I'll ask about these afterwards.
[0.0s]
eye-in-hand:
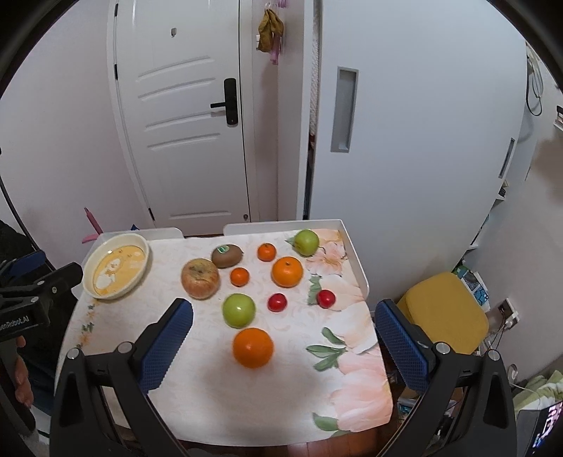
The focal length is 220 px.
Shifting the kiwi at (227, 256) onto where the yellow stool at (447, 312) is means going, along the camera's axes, 768mm right, 260mm down and 235mm forward.
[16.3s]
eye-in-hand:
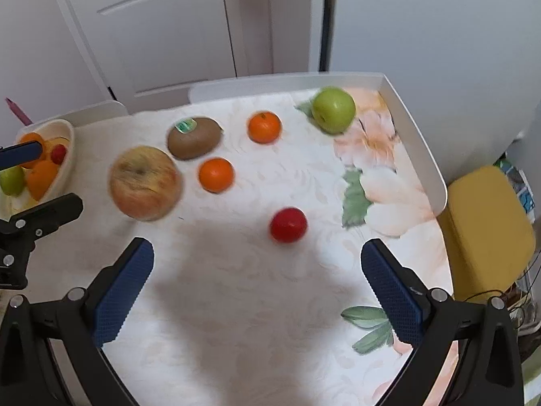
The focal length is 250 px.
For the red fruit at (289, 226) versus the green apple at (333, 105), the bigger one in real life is the green apple.
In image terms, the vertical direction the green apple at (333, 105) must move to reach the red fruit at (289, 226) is down.
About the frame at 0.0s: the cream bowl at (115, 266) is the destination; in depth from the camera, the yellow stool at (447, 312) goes closer
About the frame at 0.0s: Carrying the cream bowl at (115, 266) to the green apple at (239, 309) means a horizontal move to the right in the frame.
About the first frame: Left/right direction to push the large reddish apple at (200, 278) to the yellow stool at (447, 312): right.
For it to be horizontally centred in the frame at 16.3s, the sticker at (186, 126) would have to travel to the right.
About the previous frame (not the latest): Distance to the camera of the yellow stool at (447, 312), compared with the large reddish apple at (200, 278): farther.
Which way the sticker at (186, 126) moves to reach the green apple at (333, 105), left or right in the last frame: right.
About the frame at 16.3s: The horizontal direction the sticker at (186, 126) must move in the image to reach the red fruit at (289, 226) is right.
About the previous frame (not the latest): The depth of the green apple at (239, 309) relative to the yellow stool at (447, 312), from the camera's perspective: closer.
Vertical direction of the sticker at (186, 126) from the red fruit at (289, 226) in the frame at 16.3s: up
